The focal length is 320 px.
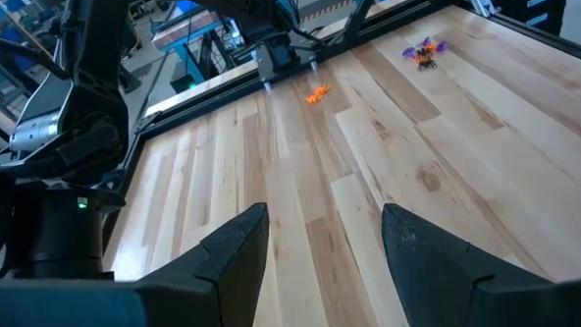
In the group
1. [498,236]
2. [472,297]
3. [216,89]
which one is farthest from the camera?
[216,89]

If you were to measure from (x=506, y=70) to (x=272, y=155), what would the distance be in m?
0.36

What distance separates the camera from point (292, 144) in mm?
507

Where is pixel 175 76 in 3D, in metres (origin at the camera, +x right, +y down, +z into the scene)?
(-0.776, -0.590, 2.162)

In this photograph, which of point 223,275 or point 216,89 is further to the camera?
point 216,89

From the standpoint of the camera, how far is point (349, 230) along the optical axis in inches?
13.87

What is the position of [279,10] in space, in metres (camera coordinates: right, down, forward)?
(-0.021, -0.290, 0.601)

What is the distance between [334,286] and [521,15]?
0.70 metres

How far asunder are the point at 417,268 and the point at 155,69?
4847mm

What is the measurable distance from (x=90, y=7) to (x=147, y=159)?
42.7 centimetres

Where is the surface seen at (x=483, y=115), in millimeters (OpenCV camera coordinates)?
(244, -61, 392)

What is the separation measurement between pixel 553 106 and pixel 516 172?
11.2 centimetres

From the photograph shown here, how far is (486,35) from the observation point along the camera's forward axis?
510mm

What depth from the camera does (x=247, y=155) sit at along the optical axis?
534 mm

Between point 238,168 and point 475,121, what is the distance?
13.61 inches

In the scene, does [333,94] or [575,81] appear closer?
[575,81]

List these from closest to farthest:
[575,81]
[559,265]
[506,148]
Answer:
[559,265] < [506,148] < [575,81]

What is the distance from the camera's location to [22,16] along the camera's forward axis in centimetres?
442.0

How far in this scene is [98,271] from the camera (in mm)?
236

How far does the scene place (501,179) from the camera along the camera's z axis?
0.32 m

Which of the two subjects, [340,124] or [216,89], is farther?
[216,89]

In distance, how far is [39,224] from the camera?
21.8 cm

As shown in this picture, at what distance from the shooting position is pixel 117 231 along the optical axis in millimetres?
528
